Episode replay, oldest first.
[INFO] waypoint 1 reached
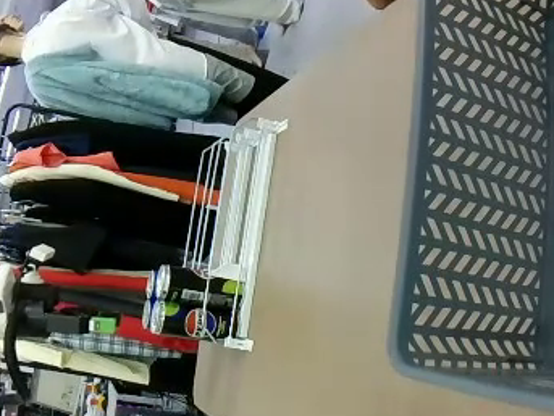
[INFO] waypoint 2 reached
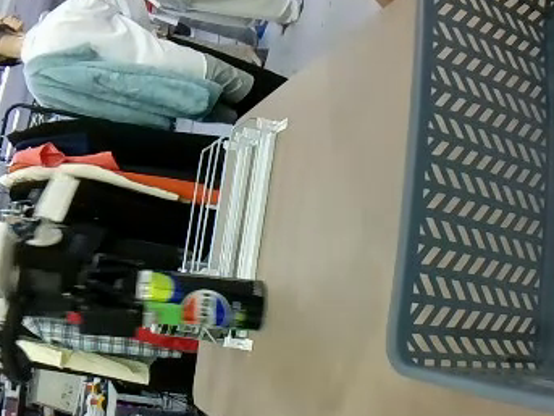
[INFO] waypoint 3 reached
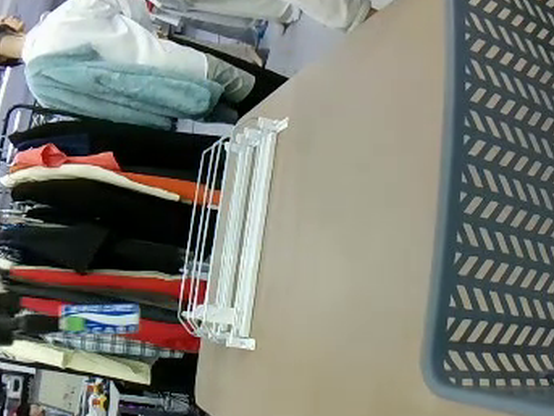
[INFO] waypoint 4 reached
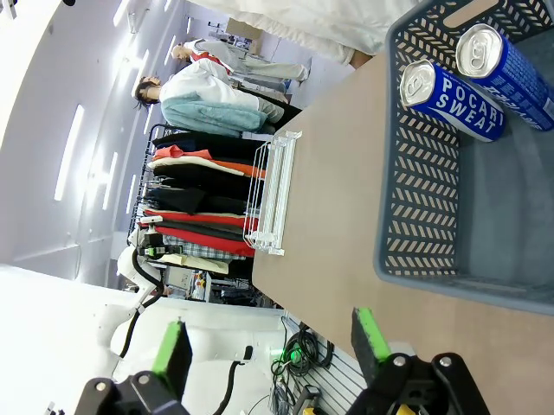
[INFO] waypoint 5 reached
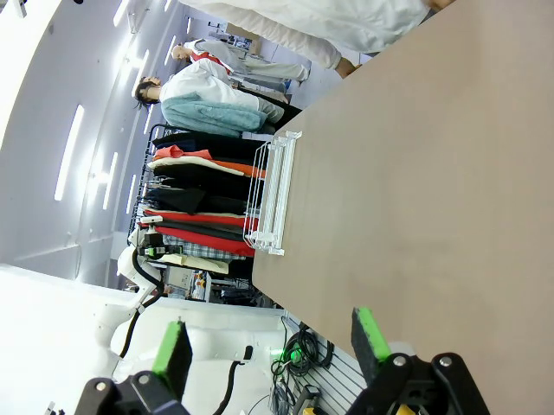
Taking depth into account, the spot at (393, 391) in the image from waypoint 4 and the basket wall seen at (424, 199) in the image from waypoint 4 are 26.0 cm apart.
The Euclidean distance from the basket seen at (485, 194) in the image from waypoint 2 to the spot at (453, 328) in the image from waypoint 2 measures 8.6 cm.
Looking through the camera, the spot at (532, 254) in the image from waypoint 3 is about 31.7 cm away.
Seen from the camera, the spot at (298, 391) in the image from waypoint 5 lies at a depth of 75.6 cm.
